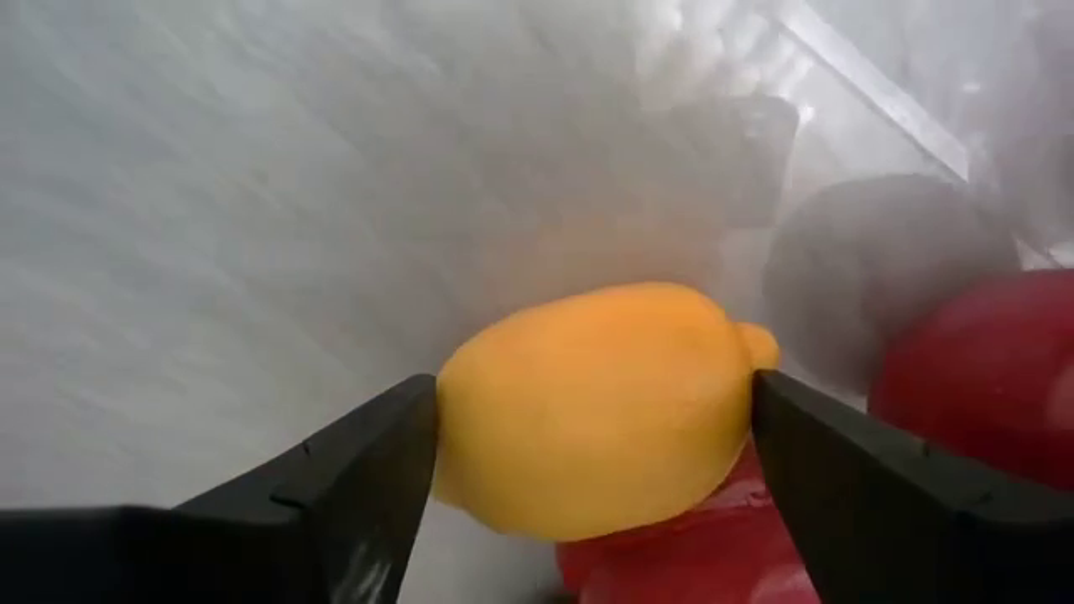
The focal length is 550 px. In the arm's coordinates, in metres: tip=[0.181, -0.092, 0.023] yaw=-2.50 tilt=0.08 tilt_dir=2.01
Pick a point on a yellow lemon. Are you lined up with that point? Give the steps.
Yellow lemon: at (591, 408)
Spot straight below the gripper: (597, 401)
Offset right in the picture ≈ -0.002 m
Offset up in the picture ≈ 0.005 m
Picture right, in the arm's axes = (cos(yaw), sin(yaw)) = (cos(-2.50), sin(-2.50)) = (-0.801, -0.598)
Picture up, in the arm's axes = (-sin(yaw), cos(yaw)) = (0.598, -0.801)
Move = offset right × picture right + offset up × picture up = -0.002 × (-0.801, -0.598) + 0.005 × (0.598, -0.801) = (0.005, -0.003) m
Target = tip + move = (0.181, -0.092) + (0.005, -0.003) = (0.186, -0.095) m
Distance to move = √(0.005² + (-0.003)²) = 0.006 m
Lined up (within 0.02 m)? 0.006 < 0.02, so yes
